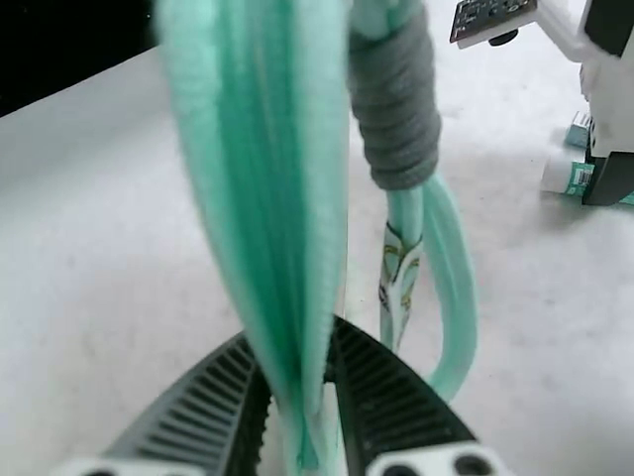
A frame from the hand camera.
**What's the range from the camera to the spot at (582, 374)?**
22.5 centimeters

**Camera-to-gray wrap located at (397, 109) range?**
10.1 centimeters

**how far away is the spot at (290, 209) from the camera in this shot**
9.9 centimeters

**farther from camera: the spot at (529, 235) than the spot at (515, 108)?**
no

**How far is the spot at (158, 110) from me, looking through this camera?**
37.7 centimeters

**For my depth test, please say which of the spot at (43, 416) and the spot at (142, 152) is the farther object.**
the spot at (142, 152)

